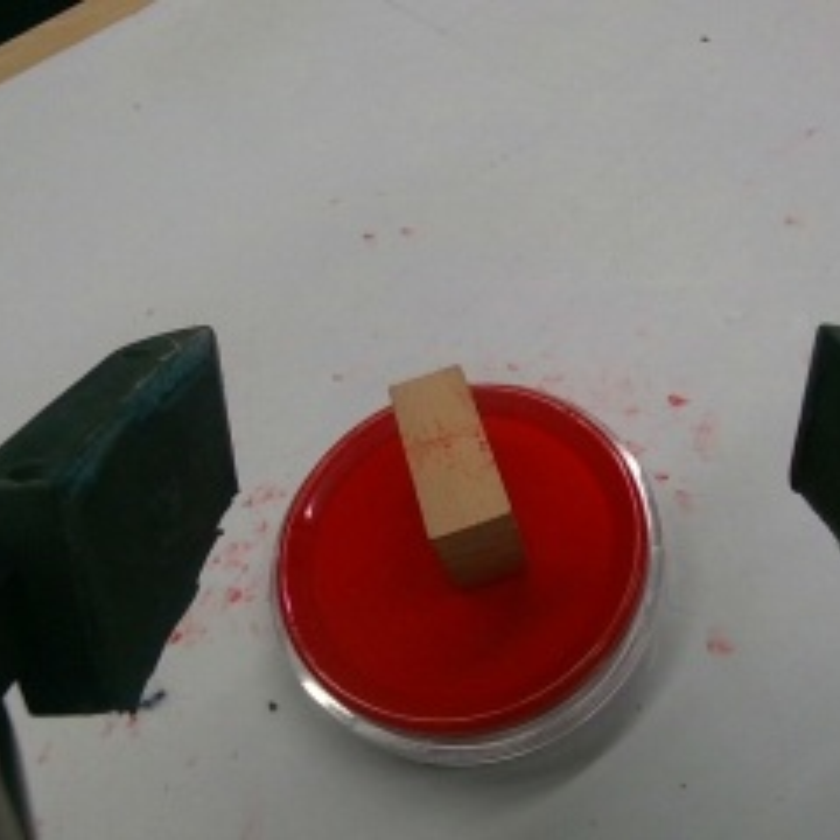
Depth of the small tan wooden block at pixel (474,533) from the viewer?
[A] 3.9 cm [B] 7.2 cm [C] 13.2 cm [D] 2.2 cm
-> [C]
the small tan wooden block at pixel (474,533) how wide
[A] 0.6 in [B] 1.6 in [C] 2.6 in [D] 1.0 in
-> [A]
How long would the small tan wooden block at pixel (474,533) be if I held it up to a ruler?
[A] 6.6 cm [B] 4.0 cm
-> [B]
